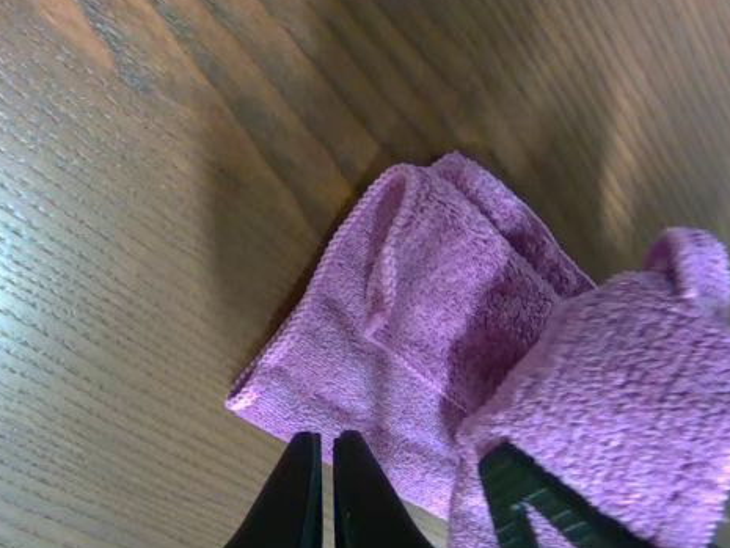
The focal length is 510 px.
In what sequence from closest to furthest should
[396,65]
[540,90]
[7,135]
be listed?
[7,135] → [396,65] → [540,90]

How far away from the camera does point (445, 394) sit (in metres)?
0.199

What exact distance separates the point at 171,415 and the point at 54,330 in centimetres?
4.8

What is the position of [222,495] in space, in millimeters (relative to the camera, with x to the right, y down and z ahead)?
(-53, 83, 186)

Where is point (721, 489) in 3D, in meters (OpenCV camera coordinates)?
(0.083, 0.050, 0.126)

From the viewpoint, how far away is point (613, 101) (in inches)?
8.50

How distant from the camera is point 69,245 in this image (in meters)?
0.141

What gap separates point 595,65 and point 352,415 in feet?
0.545

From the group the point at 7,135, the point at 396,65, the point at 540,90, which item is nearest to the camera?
the point at 7,135

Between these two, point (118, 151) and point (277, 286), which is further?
point (277, 286)

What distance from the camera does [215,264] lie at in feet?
0.529

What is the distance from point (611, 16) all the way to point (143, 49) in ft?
0.569

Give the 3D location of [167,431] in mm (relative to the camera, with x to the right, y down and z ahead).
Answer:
(-68, 54, 169)

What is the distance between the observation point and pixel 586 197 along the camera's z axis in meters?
0.224

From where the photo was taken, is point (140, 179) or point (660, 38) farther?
point (660, 38)

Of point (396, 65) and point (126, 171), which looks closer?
point (126, 171)

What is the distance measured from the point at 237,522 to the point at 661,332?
15.8 centimetres

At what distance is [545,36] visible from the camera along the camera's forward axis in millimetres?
193

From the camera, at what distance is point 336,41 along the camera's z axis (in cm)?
15.9

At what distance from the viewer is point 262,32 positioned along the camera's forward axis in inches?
5.85

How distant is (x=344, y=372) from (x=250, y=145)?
0.088 metres

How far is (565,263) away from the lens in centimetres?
21.5

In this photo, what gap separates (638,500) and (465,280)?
8.3 cm
